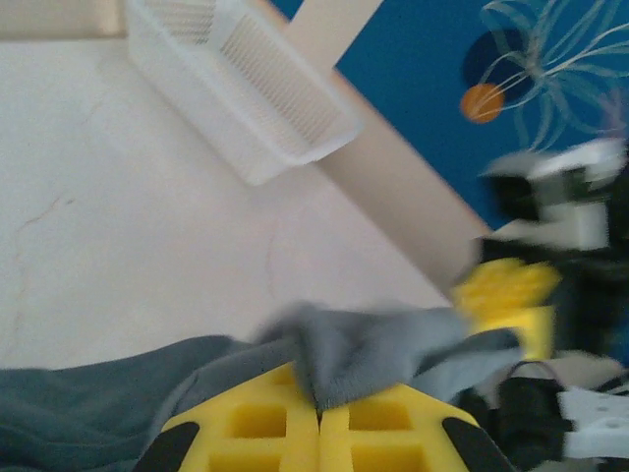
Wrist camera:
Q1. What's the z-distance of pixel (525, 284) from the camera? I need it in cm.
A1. 23.7

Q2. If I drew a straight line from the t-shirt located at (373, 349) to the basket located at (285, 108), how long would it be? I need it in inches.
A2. 26.6

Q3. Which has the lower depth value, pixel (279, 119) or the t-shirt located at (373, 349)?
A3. t-shirt located at (373, 349)

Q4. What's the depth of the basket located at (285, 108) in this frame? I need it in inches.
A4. 27.7

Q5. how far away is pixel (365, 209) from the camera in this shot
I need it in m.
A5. 0.780

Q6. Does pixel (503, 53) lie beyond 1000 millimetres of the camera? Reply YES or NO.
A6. NO

